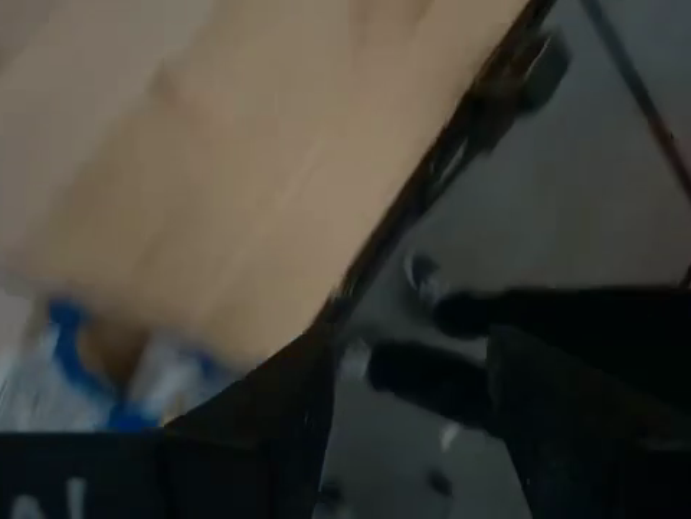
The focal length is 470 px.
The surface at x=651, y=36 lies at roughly 171 cm from the camera.
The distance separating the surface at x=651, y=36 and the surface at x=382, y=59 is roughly 197 cm.
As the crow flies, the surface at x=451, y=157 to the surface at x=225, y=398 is 28 cm.
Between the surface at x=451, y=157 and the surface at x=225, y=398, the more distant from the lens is the surface at x=451, y=157.
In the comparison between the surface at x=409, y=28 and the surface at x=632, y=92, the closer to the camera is the surface at x=409, y=28.
